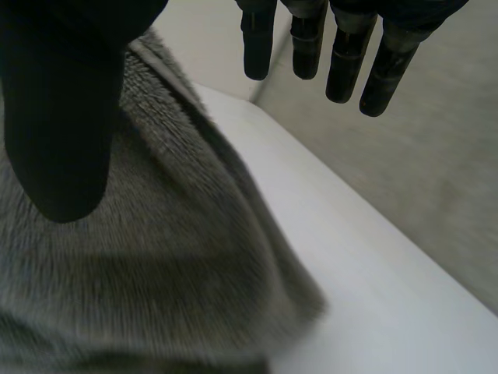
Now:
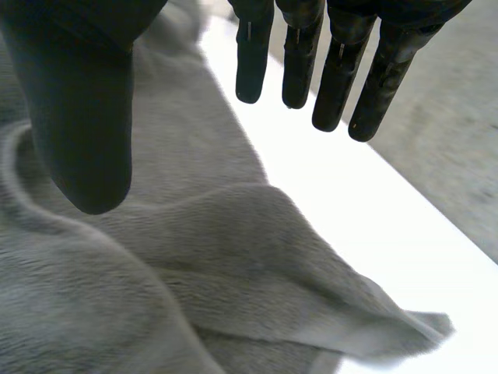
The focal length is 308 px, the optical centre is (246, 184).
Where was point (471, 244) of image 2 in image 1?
out of view
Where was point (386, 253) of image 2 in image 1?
[398, 352]
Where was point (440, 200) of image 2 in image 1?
[477, 290]
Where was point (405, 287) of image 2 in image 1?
out of view
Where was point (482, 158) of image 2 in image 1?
out of view
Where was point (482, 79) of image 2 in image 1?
out of view
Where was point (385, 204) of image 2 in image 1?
[400, 288]
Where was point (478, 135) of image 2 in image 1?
out of view
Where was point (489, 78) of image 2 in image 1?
out of view
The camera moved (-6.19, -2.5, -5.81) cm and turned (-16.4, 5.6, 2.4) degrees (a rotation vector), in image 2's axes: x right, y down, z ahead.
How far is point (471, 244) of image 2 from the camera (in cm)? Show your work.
Same point in image 1: out of view, so can't triangulate
Estimated depth ≈ 53.7 cm
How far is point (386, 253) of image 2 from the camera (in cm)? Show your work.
Same point in image 1: (398, 352)
Lens distortion: small
Without the rotation = (398, 352) rotated by (16.4, -5.6, -2.4) degrees = (354, 242)
Disparity in x = 354 − 386 = -32 px
Pixels from centre = 354 − 246 = 108 px
Depth = (focal length × move right − pixels from centre × move ahead) / disparity = (308 × (-6.19) − 108 × (-5.81)) / (-32) = (-1906.52 − (-627.48)) / (-32) = -1279.04 / (-32) = 40.0 cm
